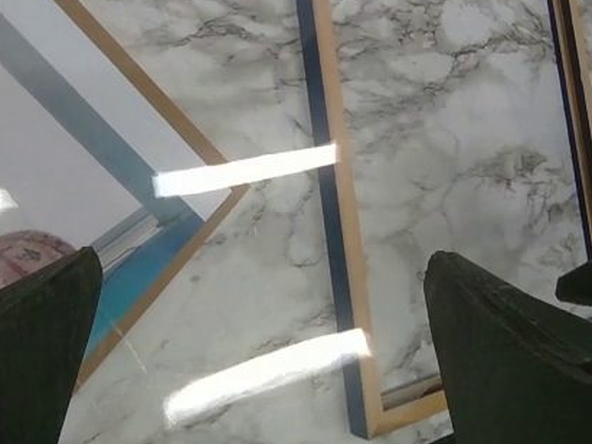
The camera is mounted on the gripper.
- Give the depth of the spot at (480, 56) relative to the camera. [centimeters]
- 49.9 centimeters.
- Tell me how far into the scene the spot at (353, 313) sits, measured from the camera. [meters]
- 0.377 meters.
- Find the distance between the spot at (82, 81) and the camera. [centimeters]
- 30.6 centimeters.
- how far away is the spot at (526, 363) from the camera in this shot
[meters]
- 0.091 meters.
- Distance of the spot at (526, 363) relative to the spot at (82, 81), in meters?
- 0.283 meters.
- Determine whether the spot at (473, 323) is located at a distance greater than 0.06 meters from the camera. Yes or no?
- Yes.
